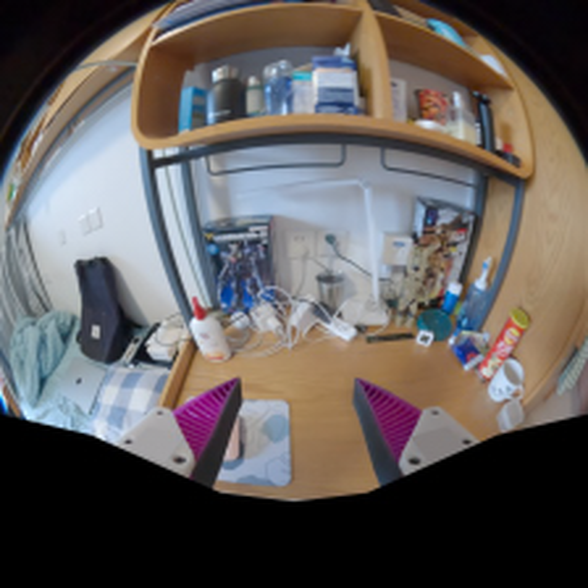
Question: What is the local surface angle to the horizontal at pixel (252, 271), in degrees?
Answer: 89

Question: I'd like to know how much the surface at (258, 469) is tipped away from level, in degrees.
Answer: 1

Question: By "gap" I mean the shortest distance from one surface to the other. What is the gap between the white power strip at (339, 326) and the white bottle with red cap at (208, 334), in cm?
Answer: 27

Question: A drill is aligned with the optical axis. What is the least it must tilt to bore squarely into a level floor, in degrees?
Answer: 54

